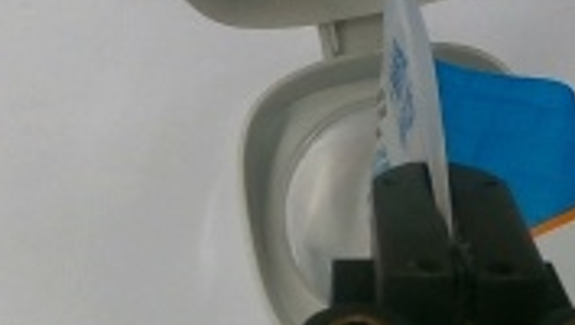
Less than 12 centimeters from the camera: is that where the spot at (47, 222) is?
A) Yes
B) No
B
